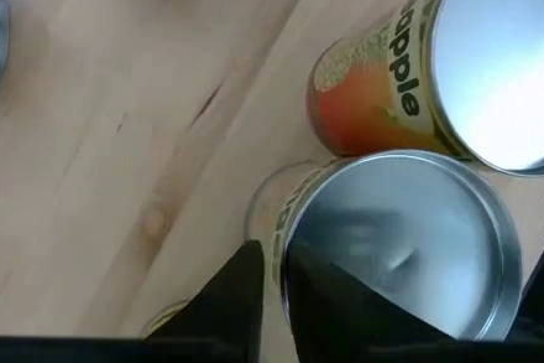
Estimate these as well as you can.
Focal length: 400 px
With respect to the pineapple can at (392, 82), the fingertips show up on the left side of the frame.
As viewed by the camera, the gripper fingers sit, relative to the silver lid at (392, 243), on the left.
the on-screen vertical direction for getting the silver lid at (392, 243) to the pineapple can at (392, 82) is up
